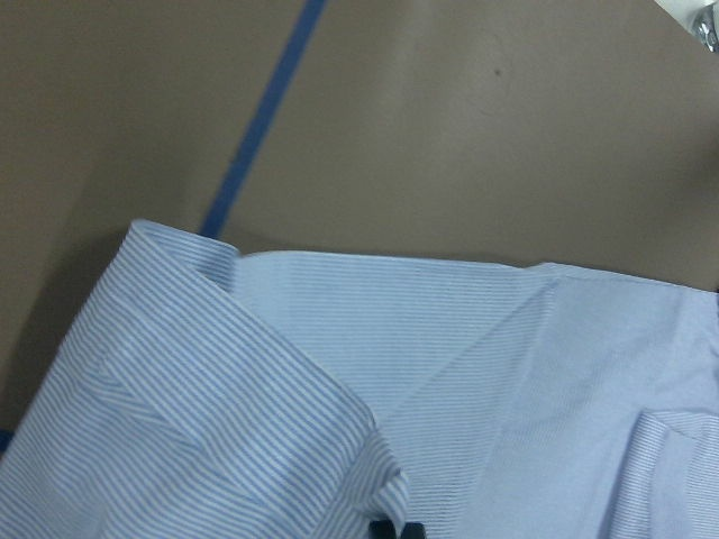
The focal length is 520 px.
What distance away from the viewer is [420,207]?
0.31 metres

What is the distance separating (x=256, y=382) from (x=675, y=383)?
353 mm

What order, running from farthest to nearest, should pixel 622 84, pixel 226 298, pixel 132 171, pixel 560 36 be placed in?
pixel 622 84, pixel 560 36, pixel 132 171, pixel 226 298

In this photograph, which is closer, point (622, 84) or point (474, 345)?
point (474, 345)

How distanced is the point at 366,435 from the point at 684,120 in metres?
0.36

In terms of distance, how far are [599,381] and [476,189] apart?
170 millimetres

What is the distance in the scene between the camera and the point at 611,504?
1.271ft

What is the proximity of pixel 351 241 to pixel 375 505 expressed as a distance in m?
0.16

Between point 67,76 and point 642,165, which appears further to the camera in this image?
point 642,165

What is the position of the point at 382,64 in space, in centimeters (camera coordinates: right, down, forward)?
(1.3, -11.7, 29.5)

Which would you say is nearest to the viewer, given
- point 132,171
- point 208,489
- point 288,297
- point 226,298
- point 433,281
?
point 208,489

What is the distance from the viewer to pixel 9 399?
0.23m

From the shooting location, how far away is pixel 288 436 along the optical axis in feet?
0.65

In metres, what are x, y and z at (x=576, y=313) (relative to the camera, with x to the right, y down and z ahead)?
(0.151, 0.029, 0.363)

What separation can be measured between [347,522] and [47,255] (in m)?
0.18

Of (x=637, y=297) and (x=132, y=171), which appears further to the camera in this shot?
(x=637, y=297)

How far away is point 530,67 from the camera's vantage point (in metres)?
0.34

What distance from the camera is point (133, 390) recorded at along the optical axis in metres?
0.20

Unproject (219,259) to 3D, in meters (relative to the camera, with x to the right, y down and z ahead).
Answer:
(-0.067, -0.006, 0.251)

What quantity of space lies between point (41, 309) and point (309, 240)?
13.1 cm

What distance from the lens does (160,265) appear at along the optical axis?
0.21m

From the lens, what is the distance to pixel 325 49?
28.1cm

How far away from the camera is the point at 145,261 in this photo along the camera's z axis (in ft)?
0.71
